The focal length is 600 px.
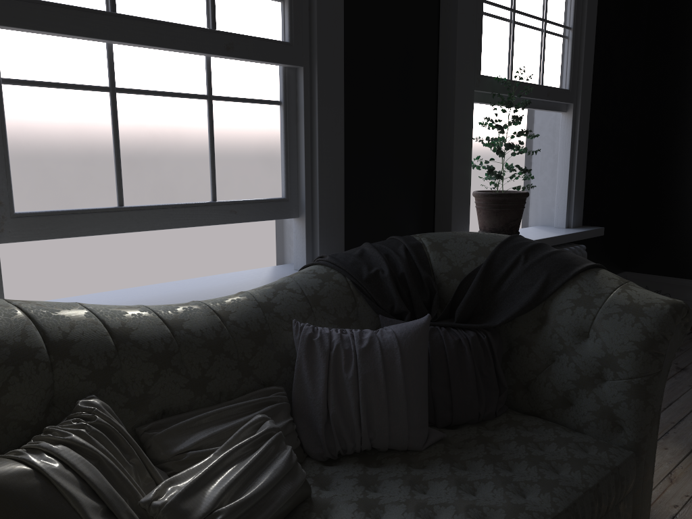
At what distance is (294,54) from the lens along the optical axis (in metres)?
2.79

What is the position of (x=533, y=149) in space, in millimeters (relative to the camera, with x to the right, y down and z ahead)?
(1601, -1046, 5115)

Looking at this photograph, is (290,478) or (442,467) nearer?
(290,478)

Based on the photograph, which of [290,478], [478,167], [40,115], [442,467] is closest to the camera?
[290,478]

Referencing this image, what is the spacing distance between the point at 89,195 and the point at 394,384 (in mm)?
1361

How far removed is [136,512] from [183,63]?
5.90 feet

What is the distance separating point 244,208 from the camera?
9.09ft

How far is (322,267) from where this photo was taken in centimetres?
253

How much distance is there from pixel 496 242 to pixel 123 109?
164 cm

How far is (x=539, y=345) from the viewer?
8.04 ft

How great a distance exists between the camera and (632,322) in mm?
2223

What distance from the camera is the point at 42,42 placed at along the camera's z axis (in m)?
2.12

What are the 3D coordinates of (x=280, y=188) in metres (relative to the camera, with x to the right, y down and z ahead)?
(-0.32, -0.40, 2.93)

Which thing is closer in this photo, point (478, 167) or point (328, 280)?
point (328, 280)

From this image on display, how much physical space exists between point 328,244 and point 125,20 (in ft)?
4.47

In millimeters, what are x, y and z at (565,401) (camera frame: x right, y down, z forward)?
(877, 521, 2397)

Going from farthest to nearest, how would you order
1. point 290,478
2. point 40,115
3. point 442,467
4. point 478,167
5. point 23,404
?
point 478,167, point 40,115, point 442,467, point 290,478, point 23,404

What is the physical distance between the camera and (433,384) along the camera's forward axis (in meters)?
2.29

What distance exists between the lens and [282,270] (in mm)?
3059

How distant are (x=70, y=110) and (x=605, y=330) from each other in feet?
7.11

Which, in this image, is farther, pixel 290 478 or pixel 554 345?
pixel 554 345

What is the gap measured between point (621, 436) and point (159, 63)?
2316 mm

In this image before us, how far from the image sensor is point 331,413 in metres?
2.04
